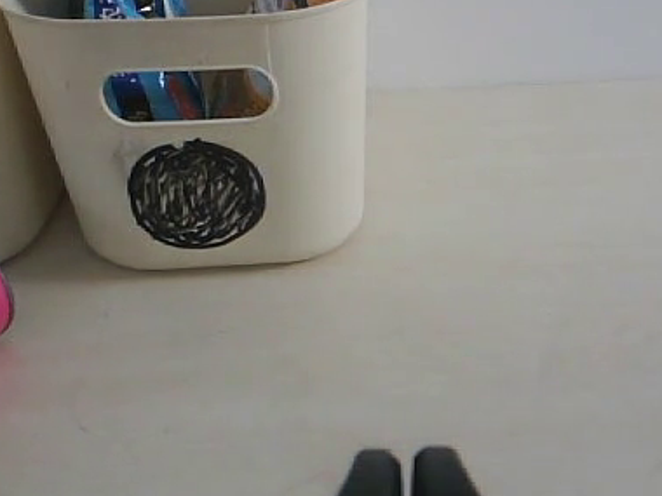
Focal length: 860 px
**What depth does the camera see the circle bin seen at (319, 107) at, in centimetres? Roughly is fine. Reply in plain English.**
In this image, the depth of the circle bin seen at (319, 107) is roughly 43cm.

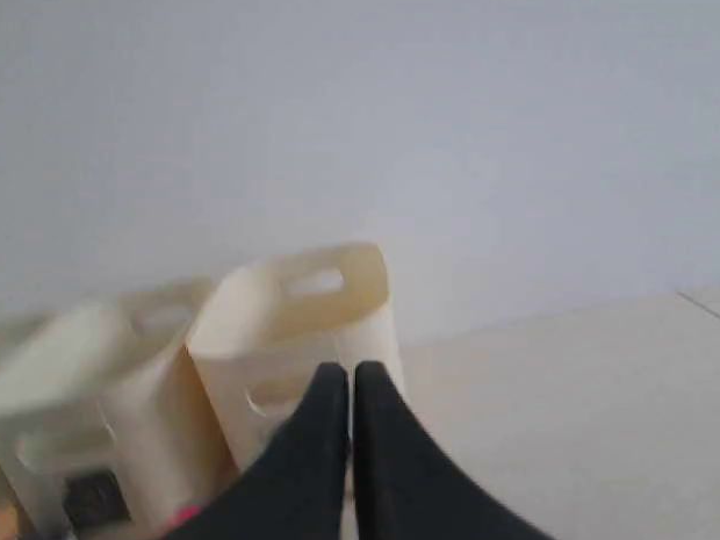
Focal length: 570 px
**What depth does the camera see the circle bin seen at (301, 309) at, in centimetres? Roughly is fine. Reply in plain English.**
In this image, the depth of the circle bin seen at (301, 309) is roughly 68cm.

